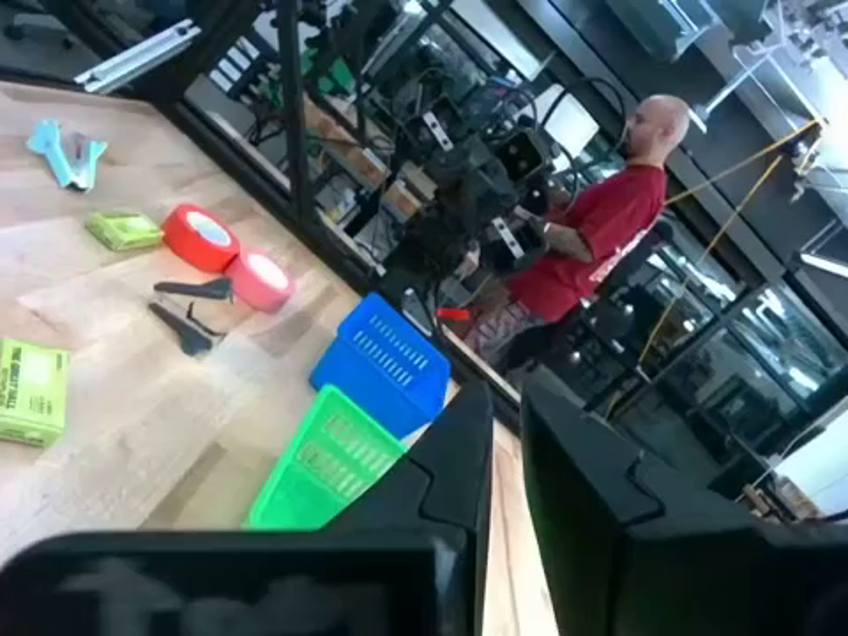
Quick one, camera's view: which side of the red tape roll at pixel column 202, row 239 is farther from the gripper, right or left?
Left
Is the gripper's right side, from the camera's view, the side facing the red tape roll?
No
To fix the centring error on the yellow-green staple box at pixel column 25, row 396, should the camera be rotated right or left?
Left
